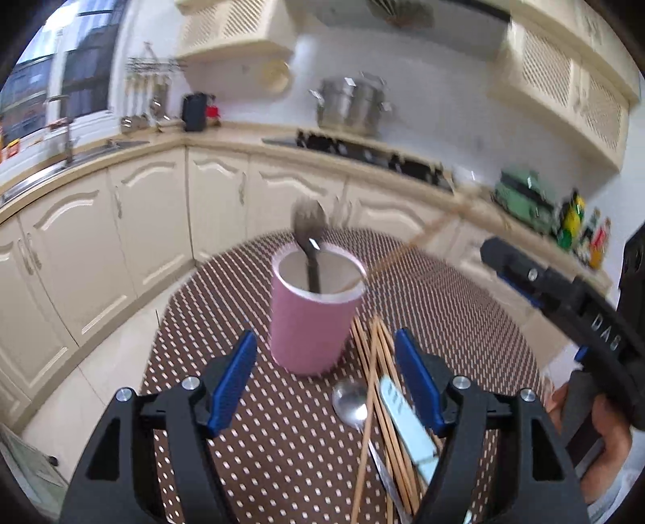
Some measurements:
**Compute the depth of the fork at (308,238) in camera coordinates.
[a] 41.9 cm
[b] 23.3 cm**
[b]

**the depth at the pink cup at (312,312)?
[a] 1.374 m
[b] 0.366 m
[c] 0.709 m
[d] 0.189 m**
[d]

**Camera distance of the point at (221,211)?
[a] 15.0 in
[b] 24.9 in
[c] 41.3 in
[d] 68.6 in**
[c]

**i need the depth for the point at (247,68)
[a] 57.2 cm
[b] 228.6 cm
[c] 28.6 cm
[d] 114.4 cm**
[d]

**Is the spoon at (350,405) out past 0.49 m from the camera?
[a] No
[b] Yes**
[a]

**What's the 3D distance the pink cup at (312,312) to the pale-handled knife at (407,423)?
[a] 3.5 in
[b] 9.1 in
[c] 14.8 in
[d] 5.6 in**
[d]

